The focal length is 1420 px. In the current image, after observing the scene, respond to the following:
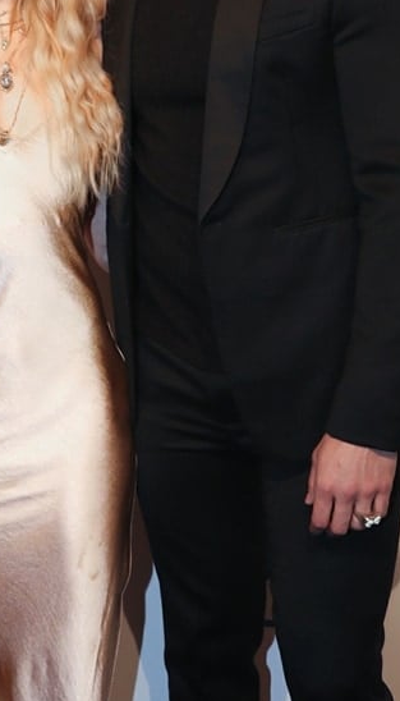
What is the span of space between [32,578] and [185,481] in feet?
0.85

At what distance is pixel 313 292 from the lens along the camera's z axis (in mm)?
1876

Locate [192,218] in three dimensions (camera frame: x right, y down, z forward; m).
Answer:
(-0.01, -0.18, 1.93)

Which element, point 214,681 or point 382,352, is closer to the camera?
point 382,352

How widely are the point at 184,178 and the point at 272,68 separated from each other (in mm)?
194

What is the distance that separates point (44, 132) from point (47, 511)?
1.72ft

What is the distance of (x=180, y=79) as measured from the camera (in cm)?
191

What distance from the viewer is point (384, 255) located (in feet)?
5.88

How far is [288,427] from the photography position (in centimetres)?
192

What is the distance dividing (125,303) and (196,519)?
33 cm

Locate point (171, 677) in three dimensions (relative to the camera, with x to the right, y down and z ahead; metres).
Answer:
(-0.04, 0.50, 2.15)

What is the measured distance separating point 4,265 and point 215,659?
67 cm

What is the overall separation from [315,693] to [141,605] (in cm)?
61

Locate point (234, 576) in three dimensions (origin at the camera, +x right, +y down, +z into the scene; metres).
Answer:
(0.05, 0.34, 2.10)

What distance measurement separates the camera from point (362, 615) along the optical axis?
1.94 metres

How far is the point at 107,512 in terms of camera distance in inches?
79.7

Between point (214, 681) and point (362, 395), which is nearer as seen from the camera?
point (362, 395)

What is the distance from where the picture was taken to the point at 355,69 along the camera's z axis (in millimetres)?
1794

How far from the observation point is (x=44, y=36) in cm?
203

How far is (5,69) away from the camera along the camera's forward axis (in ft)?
6.58
